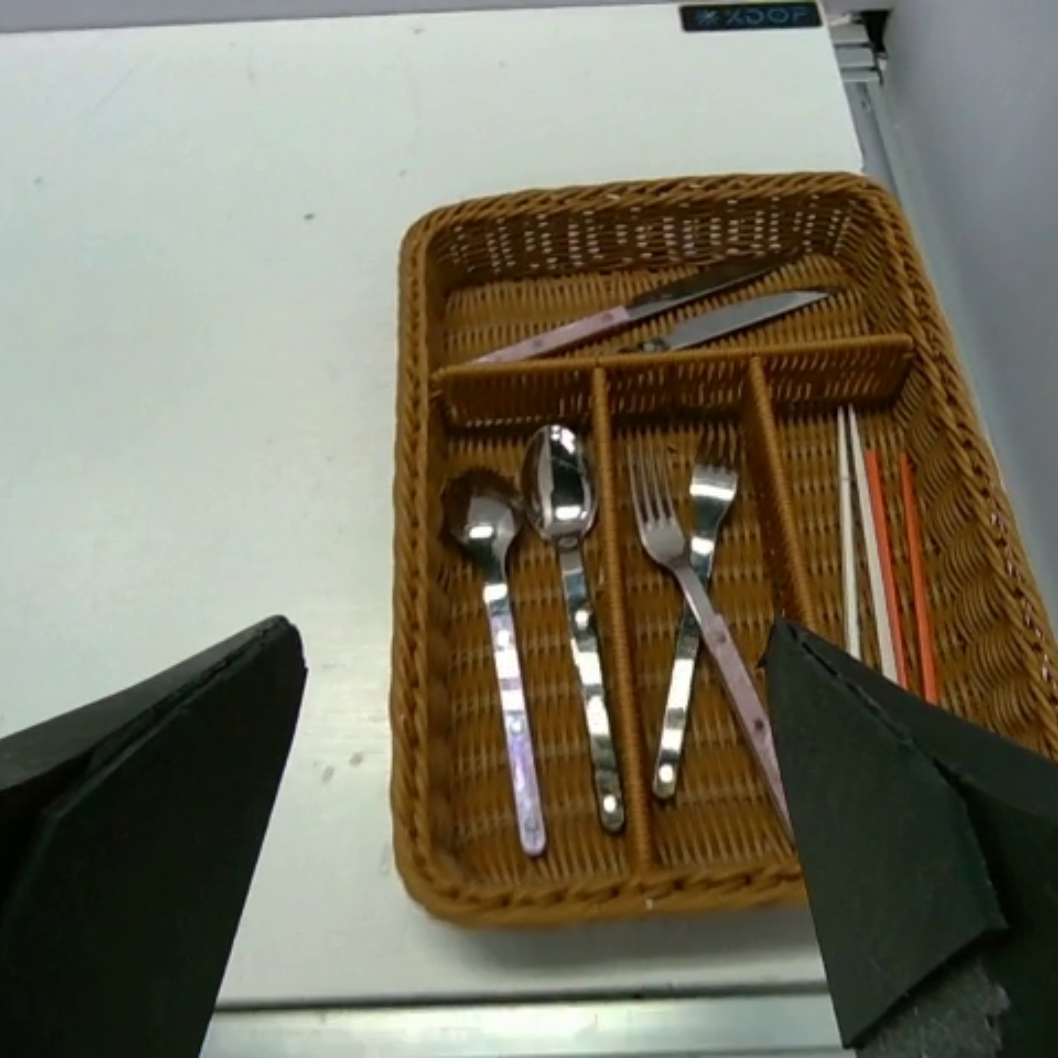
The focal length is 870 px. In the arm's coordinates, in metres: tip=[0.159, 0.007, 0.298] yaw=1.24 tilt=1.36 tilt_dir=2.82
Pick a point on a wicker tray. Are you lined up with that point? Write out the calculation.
Wicker tray: at (497, 270)
Spot straight below the gripper: (582, 851)
Error right in the image ≈ -0.054 m
Error up in the image ≈ 0.343 m
Image right, in the arm's axes = (cos(yaw), sin(yaw)) = (cos(1.24), sin(1.24)) = (0.325, 0.946)
Image up, in the arm's axes = (-sin(yaw), cos(yaw)) = (-0.946, 0.325)
Move = error right * image right + error up * image up = -0.054 * (0.325, 0.946) + 0.343 * (-0.946, 0.325) = (-0.342, 0.060) m
New position = tip + move = (0.159, 0.007) + (-0.342, 0.060) = (-0.183, 0.067) m
Length of the move = sqrt((-0.342)^2 + 0.060^2) = 0.347 m
Lined up (within 0.02 m)? 0.347 >= 0.02, so no
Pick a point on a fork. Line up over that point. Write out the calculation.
Fork: at (664, 541)
Spot straight below the gripper: (582, 851)
Error right in the image ≈ 0.043 m
Error up in the image ≈ 0.153 m
Image right, in the arm's axes = (cos(yaw), sin(yaw)) = (cos(1.24), sin(1.24)) = (0.325, 0.946)
Image up, in the arm's axes = (-sin(yaw), cos(yaw)) = (-0.946, 0.325)
Move = error right * image right + error up * image up = 0.043 * (0.325, 0.946) + 0.153 * (-0.946, 0.325) = (-0.131, 0.090) m
New position = tip + move = (0.159, 0.007) + (-0.131, 0.090) = (0.028, 0.097) m
Length of the move = sqrt((-0.131)^2 + 0.090^2) = 0.159 m
Already lined up (within 0.02 m)? 0.159 >= 0.02, so no
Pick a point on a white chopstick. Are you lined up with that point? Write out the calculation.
White chopstick: at (865, 497)
Spot straight below the gripper: (582, 851)
Error right in the image ≈ 0.154 m
Error up in the image ≈ 0.184 m
Image right, in the arm's axes = (cos(yaw), sin(yaw)) = (cos(1.24), sin(1.24)) = (0.325, 0.946)
Image up, in the arm's axes = (-sin(yaw), cos(yaw)) = (-0.946, 0.325)
Move = error right * image right + error up * image up = 0.154 * (0.325, 0.946) + 0.184 * (-0.946, 0.325) = (-0.124, 0.205) m
New position = tip + move = (0.159, 0.007) + (-0.124, 0.205) = (0.035, 0.212) m
Length of the move = sqrt((-0.124)^2 + 0.205^2) = 0.240 m
Lined up (within 0.02 m)? 0.240 >= 0.02, so no
